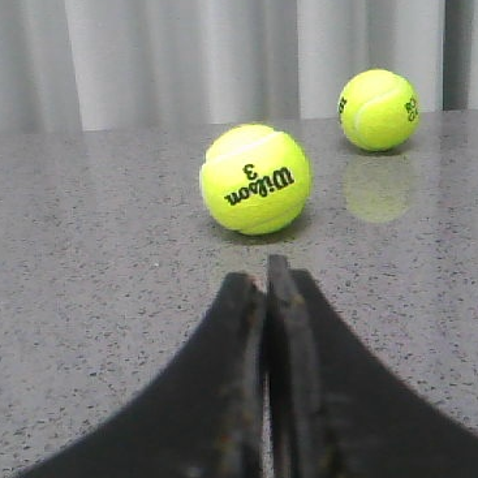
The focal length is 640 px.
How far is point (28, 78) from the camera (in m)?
0.675
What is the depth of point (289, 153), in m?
0.379
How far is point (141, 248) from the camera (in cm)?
39.0
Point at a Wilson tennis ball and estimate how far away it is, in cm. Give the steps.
Location: (377, 102)
Endpoints: (379, 69), (379, 150)
Span in the image = 150 - 69 = 81 px
True span: about 6.7 cm
Distance from the camera = focal length * true span / span in the image = 640 * 6.7 / 81 = 52.9 cm
